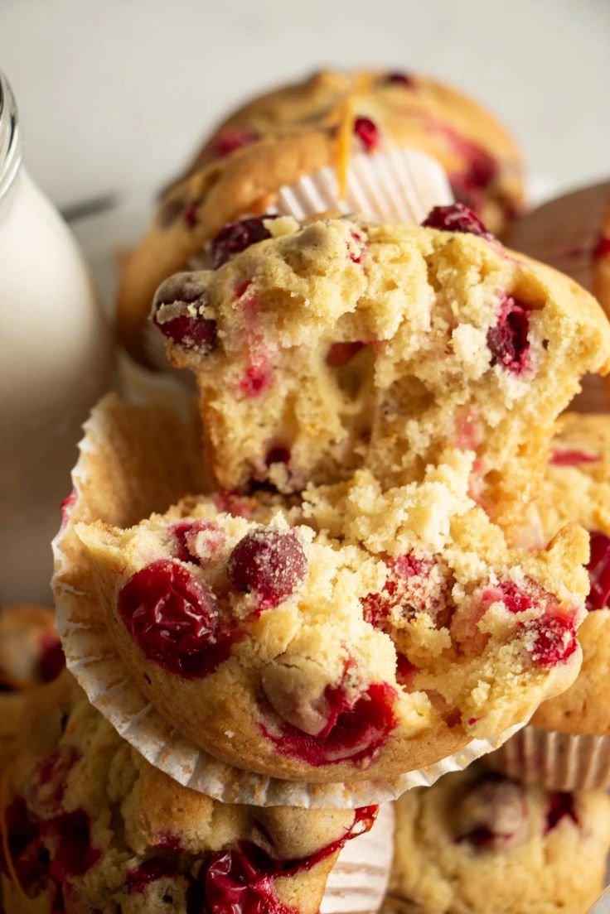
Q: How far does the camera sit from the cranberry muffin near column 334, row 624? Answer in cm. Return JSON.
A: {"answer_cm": 20}
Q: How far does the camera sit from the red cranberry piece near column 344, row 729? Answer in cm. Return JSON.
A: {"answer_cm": 19}
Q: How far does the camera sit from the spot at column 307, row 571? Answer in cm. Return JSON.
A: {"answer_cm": 20}
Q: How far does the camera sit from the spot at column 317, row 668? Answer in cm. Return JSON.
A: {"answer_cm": 19}
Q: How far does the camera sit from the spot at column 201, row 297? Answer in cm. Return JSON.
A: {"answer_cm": 22}
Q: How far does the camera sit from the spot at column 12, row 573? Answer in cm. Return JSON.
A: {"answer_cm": 29}
